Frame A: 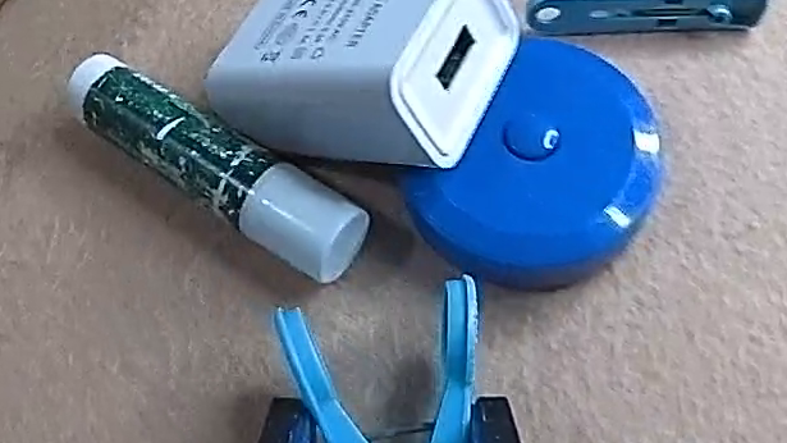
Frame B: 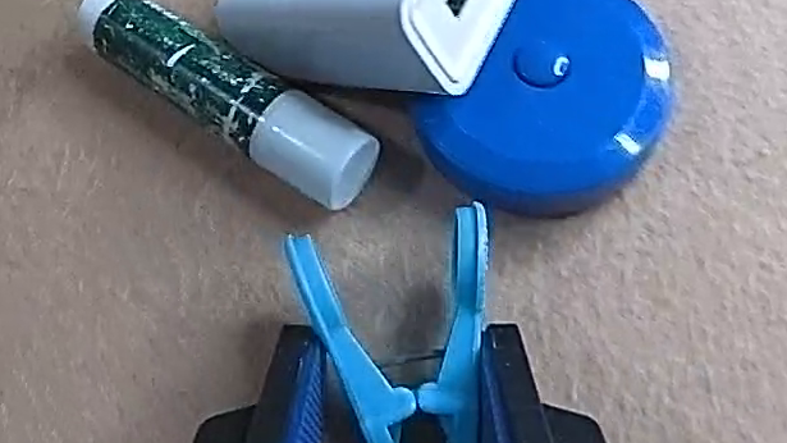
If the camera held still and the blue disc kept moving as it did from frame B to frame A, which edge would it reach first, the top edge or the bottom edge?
the bottom edge
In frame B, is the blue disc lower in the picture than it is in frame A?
no
